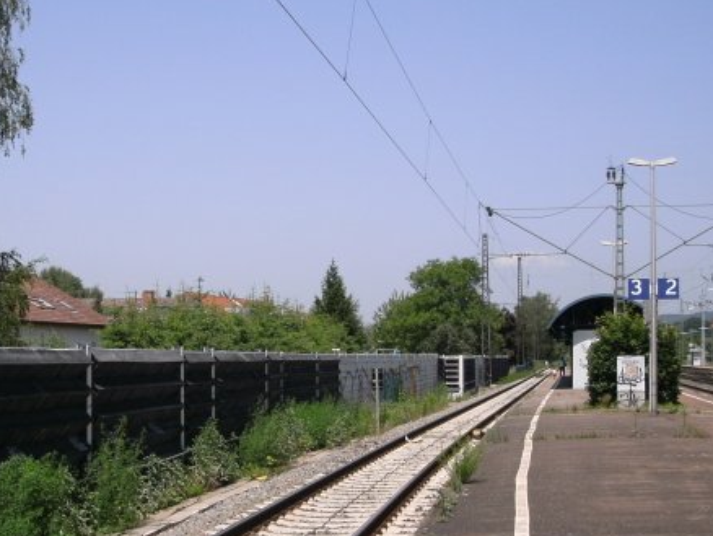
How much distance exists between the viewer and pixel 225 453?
1835 cm

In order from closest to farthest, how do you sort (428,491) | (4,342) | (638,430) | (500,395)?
(428,491), (638,430), (4,342), (500,395)

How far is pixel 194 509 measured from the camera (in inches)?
577

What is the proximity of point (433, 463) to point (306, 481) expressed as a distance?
2572 millimetres

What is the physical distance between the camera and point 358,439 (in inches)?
1109

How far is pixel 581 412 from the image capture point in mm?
36296

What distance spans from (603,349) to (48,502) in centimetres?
3101

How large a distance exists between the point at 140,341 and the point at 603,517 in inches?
1440

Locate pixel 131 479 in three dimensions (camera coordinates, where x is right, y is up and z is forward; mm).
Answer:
(-2763, -2592, 13048)

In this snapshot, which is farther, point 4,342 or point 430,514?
point 4,342

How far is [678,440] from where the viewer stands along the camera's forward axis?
919 inches

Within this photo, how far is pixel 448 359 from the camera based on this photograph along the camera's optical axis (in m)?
61.7

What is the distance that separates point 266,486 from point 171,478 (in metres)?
2.19

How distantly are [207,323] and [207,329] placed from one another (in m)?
0.41

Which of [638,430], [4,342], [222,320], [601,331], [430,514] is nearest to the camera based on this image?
[430,514]

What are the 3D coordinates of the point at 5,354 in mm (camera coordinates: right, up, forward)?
(-3637, -893, 11065)

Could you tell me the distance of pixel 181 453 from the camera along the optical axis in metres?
16.5

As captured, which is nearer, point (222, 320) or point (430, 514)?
point (430, 514)

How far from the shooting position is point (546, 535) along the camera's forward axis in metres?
11.2

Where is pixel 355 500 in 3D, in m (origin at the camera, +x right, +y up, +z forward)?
(-0.01, -3.28, 15.12)

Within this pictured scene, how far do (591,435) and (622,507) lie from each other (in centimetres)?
1246

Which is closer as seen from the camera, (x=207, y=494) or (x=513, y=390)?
(x=207, y=494)

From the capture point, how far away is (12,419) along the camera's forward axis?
11.1 meters
